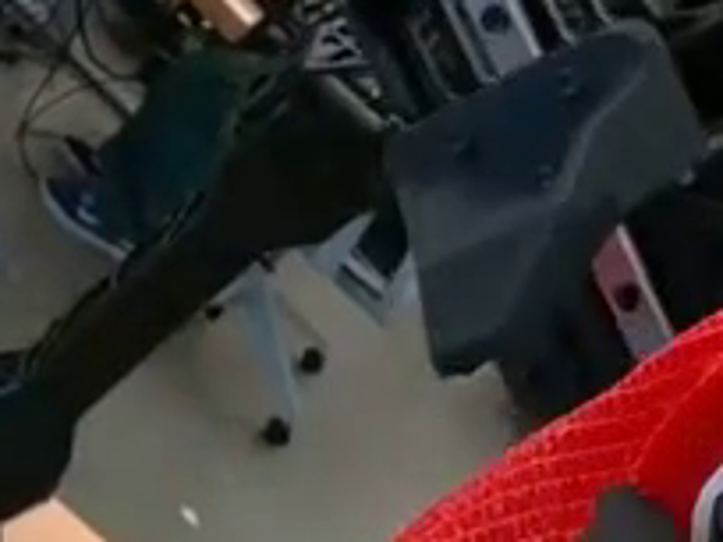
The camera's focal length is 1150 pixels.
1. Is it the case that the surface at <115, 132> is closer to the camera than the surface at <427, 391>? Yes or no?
Yes
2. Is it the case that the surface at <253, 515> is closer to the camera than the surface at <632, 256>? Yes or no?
No
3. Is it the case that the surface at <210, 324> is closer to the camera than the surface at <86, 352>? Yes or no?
No
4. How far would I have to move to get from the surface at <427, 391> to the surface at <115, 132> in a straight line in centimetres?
Approx. 121 centimetres
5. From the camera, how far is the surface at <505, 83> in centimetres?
Approx. 22 centimetres
